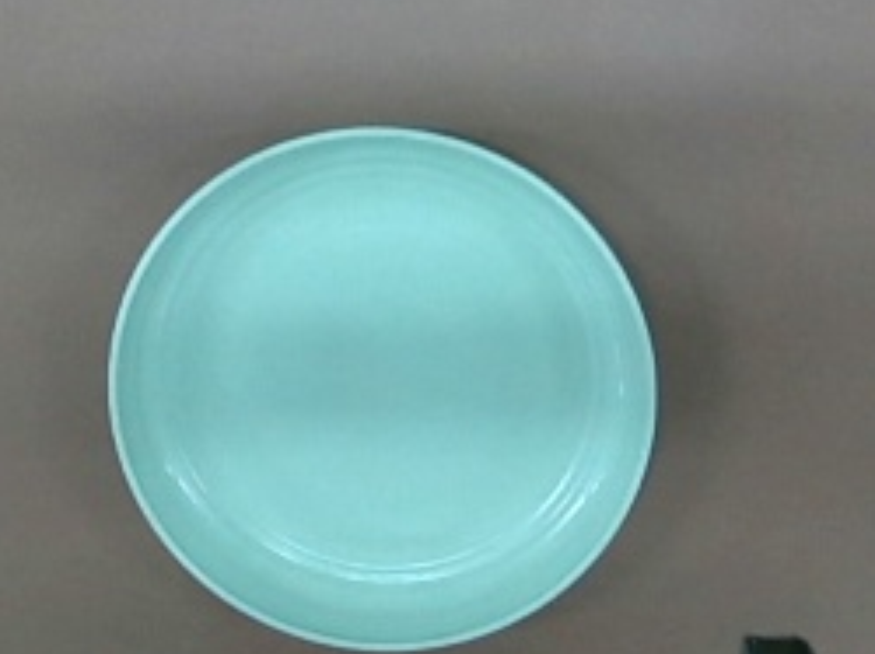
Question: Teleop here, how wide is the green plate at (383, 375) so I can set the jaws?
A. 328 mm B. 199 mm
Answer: B

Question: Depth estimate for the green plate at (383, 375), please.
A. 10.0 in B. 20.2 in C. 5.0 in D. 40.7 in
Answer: B

